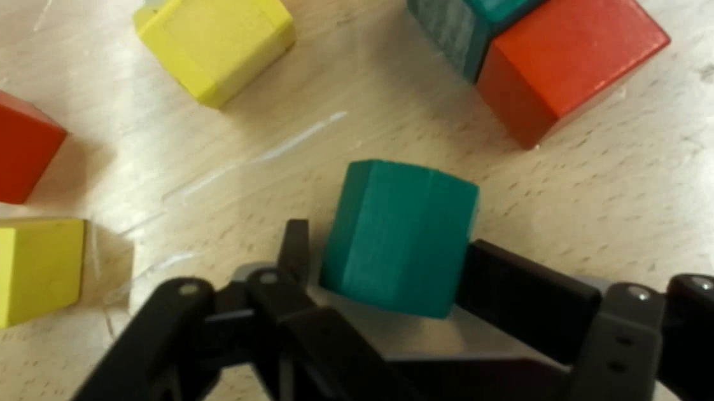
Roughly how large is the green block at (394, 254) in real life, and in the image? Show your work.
True size: about 4.2 cm
Opposite edges: (381, 307), (417, 166)
Size in the image = sqrt((417 - 381)^2 + (307 - 166)^2) = 146 px
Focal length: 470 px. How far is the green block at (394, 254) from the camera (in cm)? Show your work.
Depth = focal length * true size / size in the image = 470 * 4.2 / 146 = 13.5 cm
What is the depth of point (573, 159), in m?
0.159
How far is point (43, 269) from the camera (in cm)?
17.4
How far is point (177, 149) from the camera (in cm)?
19.6
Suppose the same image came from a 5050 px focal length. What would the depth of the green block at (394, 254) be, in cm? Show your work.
Depth = focal length * true size / size in the image = 5050 * 4.2 / 146 = 145.3 cm
